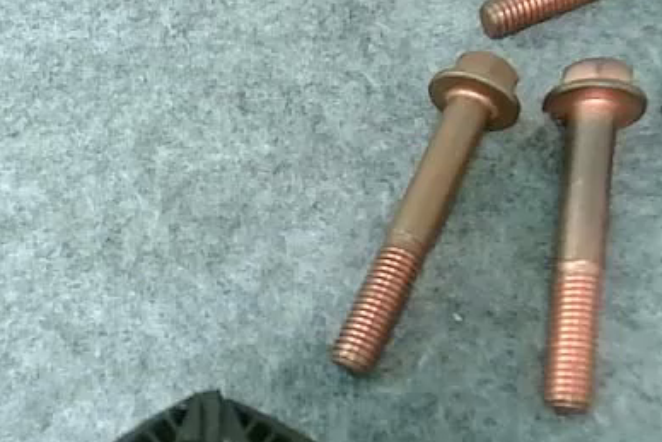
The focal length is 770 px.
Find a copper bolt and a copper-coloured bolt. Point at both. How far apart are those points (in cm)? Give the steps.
Copper bolt: pixel (473, 96), depth ≈ 16.8 cm
Copper-coloured bolt: pixel (596, 99), depth ≈ 16.3 cm
Difference in the image plane ≈ 2.5 cm
Depth difference = 16.8 − 16.3 = 0.5 cm
Total distance = √(difference in the image plane² + depth difference²) = √(2.5² + 0.5²) = 2.5 cm
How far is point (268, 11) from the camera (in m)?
0.20
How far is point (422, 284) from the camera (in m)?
0.17
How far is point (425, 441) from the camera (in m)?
0.16
